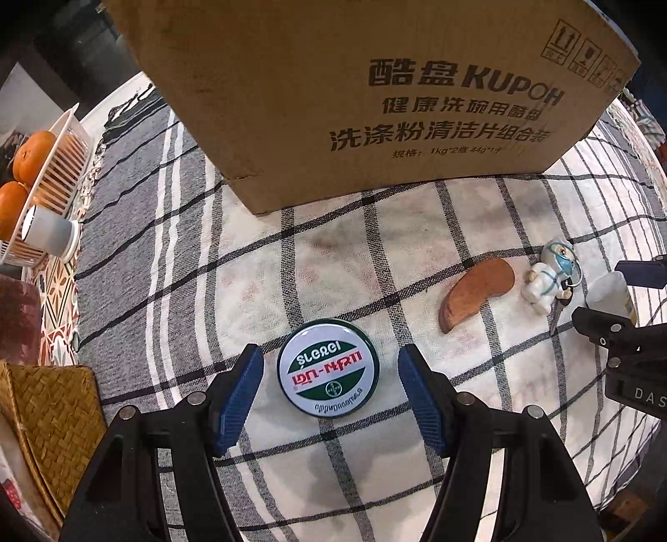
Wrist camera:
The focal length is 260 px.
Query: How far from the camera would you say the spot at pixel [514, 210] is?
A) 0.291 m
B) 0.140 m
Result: B) 0.140 m
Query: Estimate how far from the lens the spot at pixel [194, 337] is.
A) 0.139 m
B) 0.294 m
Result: A) 0.139 m
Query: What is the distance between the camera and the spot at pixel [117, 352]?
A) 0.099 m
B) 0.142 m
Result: B) 0.142 m
